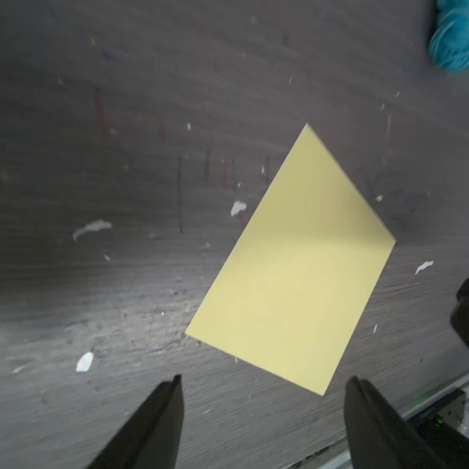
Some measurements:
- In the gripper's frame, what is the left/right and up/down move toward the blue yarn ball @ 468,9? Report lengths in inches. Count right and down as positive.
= (6.6, -5.4)
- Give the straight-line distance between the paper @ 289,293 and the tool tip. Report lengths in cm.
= 11.4
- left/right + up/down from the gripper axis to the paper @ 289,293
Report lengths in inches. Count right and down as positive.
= (0.9, 1.5)
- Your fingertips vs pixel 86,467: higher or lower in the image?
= higher
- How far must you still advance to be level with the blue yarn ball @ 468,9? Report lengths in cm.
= 21.7
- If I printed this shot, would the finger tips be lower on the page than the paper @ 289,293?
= yes
